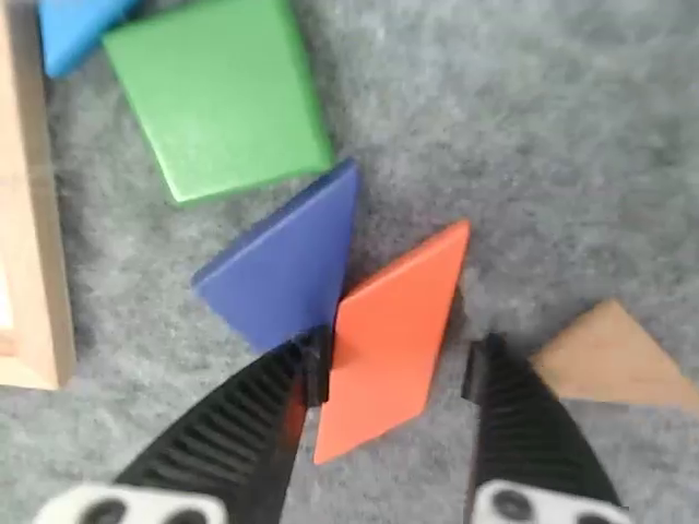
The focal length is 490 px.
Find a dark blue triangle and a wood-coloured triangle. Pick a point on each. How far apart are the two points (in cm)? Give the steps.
Dark blue triangle: at (286, 263), depth ≈ 11.3 cm
Wood-coloured triangle: at (606, 361), depth ≈ 12.1 cm
Gap across the image ≈ 8.0 cm
Depth gap = 12.1 - 11.3 = 0.8 cm
Distance = sqrt(gap across the image^2 + depth gap^2) = sqrt(8.0^2 + 0.8^2) = 8.0 cm
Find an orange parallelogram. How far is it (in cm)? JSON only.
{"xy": [388, 329], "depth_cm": 11.8}
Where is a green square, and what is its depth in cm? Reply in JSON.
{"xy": [224, 98], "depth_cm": 9.8}
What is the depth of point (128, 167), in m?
0.107
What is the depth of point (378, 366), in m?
0.123
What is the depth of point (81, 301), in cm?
12.4
